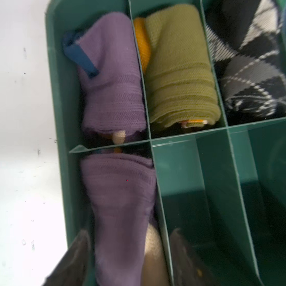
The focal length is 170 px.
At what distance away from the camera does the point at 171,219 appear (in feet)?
0.61

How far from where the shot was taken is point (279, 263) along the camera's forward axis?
0.15 m

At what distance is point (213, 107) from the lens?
4.81 inches

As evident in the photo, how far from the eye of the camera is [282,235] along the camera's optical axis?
17.5 centimetres

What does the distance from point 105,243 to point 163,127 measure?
85mm

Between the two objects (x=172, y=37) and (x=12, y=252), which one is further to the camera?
(x=12, y=252)

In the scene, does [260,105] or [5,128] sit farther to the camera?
[5,128]

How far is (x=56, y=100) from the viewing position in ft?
0.36

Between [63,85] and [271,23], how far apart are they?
15.1 centimetres

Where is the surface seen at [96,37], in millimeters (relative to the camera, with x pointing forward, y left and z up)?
(124, 35, 73)

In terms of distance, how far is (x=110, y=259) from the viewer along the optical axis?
10.8 centimetres

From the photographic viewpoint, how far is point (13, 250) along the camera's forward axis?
180 mm

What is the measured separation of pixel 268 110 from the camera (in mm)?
134

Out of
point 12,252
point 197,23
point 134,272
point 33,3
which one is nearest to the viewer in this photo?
point 134,272

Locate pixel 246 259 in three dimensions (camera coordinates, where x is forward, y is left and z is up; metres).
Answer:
(0.136, -0.076, -0.080)

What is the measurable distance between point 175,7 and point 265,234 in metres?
0.22

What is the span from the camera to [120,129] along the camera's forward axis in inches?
4.86

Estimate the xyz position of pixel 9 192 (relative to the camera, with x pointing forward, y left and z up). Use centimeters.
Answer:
(18.5, 15.1, -5.2)

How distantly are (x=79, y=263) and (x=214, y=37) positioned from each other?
0.17m

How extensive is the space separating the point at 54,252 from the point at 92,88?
0.554 feet

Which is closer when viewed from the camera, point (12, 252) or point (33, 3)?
point (12, 252)

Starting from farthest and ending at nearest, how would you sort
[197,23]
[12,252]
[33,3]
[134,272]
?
[33,3] → [12,252] → [197,23] → [134,272]

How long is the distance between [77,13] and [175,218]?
199 millimetres
